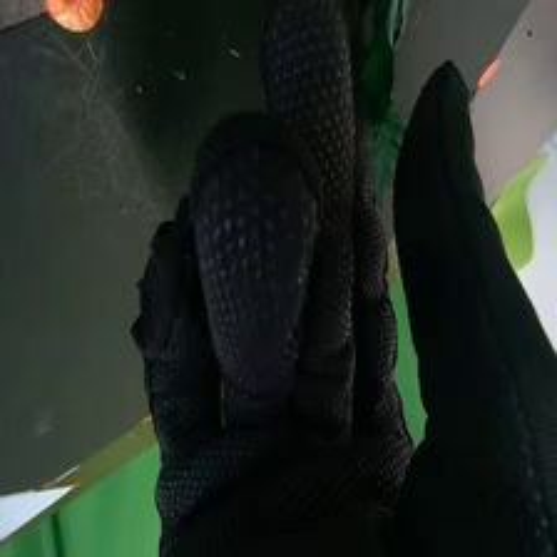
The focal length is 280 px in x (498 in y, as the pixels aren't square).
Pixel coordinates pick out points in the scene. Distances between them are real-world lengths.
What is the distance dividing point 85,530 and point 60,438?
118.8 centimetres

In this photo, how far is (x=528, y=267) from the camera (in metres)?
2.252

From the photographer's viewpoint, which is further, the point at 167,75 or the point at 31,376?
the point at 31,376

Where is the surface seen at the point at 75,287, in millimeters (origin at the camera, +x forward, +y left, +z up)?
(153, 113, -3)

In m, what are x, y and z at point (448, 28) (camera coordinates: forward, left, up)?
(0.149, -0.089, 0.075)

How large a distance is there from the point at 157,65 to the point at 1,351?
0.456 ft

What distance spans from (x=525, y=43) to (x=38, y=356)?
33.8cm

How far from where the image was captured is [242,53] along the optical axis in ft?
0.390

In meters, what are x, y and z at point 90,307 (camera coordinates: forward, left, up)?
(0.169, 0.116, -0.010)

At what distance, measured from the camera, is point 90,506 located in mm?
1161

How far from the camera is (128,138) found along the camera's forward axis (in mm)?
118

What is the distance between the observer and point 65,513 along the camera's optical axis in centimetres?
115.2

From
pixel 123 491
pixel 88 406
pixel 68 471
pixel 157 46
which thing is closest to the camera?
pixel 157 46

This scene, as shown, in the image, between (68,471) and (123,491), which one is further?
(123,491)

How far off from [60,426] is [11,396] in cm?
6.3

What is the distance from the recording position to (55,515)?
114.8cm

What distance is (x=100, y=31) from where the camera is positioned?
92mm

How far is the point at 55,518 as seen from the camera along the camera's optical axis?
3.762ft

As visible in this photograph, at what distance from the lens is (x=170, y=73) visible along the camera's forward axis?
110mm

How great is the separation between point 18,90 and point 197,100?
0.194ft

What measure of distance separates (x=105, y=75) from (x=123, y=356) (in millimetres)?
156

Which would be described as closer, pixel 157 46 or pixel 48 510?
pixel 157 46

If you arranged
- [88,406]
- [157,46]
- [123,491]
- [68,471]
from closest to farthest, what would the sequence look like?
1. [157,46]
2. [88,406]
3. [68,471]
4. [123,491]
